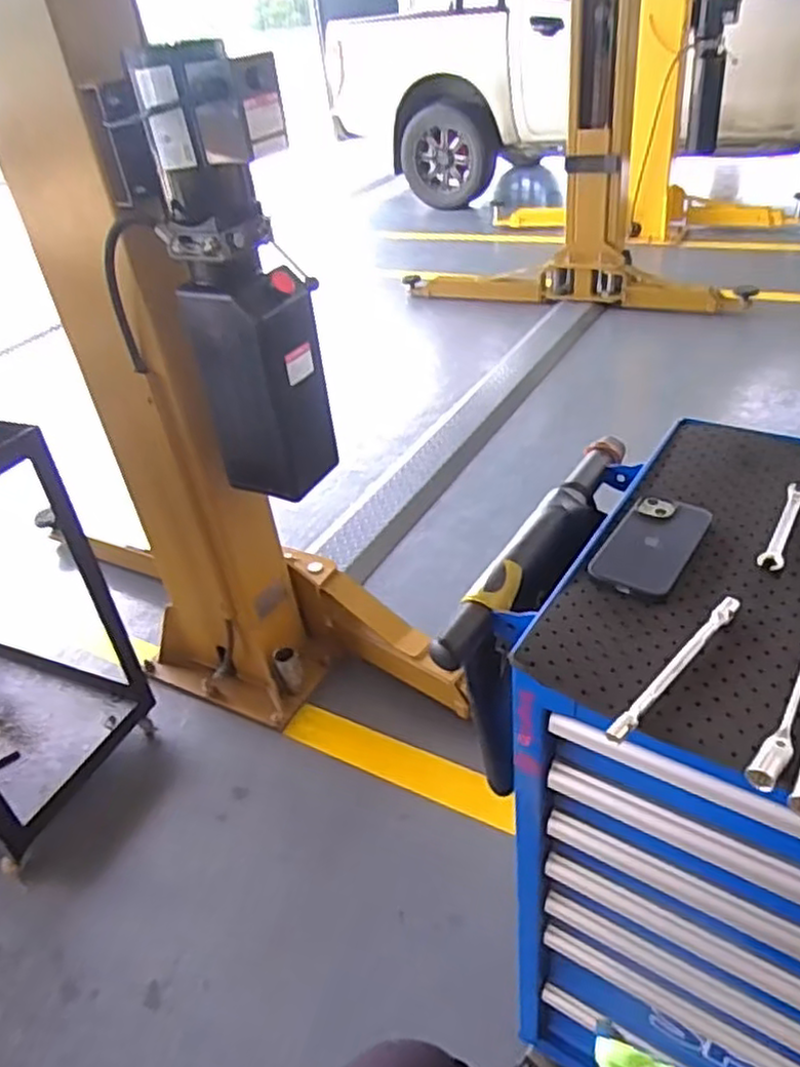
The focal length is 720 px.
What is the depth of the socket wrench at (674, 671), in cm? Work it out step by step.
Opposite edges: (737, 599), (610, 739)
Real size across the line of sight ≈ 15.2 cm
Size in the image = √((737 − 610)² + (739 − 599)²) = 189 px
Depth = focal length × real size ÷ size in the image = 720 × 15.2 ÷ 189 = 57.9 cm
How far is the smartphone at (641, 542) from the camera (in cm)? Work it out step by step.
Opposite edges: (675, 502), (620, 593)
Real size across the line of sight ≈ 10.4 cm
Size in the image = √((675 − 620)² + (593 − 502)²) = 106 px
Depth = focal length × real size ÷ size in the image = 720 × 10.4 ÷ 106 = 70.6 cm
